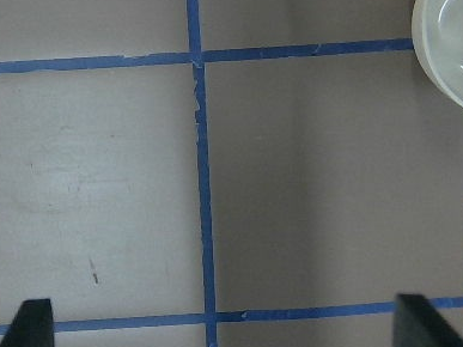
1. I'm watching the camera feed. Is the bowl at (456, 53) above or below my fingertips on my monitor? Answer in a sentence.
The bowl at (456, 53) appears above the fingertips in the 2D image.
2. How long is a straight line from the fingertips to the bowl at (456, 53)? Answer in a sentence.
The gap from the gripper tips to the bowl at (456, 53) is around 40.7 centimetres.
